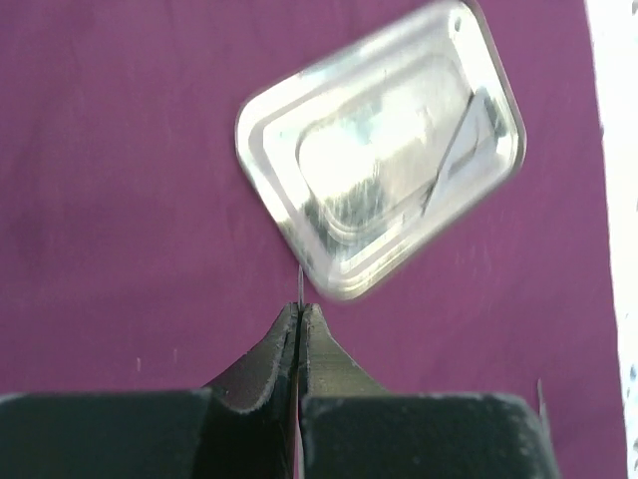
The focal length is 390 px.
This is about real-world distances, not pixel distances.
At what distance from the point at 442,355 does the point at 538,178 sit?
0.202 meters

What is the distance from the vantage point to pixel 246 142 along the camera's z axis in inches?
10.58

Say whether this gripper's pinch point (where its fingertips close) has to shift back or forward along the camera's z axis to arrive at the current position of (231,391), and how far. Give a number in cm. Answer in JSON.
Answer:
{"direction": "back", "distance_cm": 7.8}

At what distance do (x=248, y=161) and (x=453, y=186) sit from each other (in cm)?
18.1

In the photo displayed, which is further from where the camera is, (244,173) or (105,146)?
(244,173)

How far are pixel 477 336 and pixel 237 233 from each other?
0.246m

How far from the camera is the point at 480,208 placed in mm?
358

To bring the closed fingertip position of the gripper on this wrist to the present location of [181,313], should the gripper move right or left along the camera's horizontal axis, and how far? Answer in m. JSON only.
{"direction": "left", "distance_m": 0.088}

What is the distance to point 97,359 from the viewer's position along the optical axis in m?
0.242

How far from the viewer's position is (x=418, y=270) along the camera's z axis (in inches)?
13.15

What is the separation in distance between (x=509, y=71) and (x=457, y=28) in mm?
71

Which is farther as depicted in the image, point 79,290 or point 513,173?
point 513,173

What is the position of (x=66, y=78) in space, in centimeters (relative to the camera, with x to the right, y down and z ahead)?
(-15.3, -9.7, 22.6)

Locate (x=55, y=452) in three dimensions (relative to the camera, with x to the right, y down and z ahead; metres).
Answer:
(-0.021, 0.016, 0.030)

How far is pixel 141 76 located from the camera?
9.49 inches

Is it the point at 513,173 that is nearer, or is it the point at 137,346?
the point at 137,346

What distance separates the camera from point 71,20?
225mm

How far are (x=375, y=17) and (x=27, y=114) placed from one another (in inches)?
9.75

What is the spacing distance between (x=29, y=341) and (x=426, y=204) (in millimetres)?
296

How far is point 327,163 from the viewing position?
0.963 ft

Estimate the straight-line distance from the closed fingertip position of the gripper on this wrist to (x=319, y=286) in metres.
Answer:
0.150

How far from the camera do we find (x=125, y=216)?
0.798ft

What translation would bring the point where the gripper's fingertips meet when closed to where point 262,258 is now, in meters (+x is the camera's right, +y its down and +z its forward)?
(-0.037, -0.013, 0.131)

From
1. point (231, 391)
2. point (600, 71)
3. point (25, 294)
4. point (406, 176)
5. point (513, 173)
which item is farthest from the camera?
point (600, 71)

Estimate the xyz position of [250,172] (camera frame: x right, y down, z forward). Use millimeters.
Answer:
(-52, -49, 272)

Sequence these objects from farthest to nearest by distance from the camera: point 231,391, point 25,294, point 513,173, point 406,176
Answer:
point 513,173
point 406,176
point 25,294
point 231,391

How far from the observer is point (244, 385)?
0.075 m
